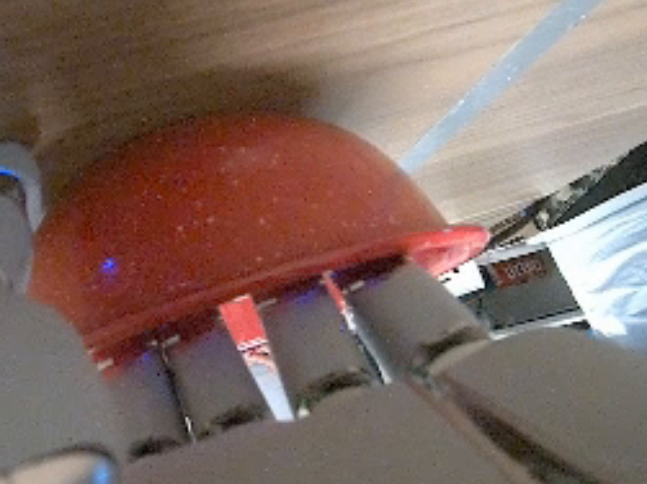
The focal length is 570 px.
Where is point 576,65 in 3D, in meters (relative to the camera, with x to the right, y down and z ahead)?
(0.085, -0.059, 0.258)

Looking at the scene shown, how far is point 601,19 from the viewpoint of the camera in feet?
0.729

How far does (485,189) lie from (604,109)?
3.76 inches

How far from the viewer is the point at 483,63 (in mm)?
216

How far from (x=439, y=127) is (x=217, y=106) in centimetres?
12.2

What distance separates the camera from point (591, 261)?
143.9 cm

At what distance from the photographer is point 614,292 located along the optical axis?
1.433 m

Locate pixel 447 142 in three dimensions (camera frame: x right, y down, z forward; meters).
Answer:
(0.048, -0.039, 0.287)

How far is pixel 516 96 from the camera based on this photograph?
26.6cm

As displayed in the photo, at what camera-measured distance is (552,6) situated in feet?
0.650

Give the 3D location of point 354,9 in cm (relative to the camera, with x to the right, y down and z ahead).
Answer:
(0.5, -5.0, 14.9)

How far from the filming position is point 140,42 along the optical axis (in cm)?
12.0

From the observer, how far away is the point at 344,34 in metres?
0.157

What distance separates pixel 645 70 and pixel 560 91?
0.042 m

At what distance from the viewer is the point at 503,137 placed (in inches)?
12.51
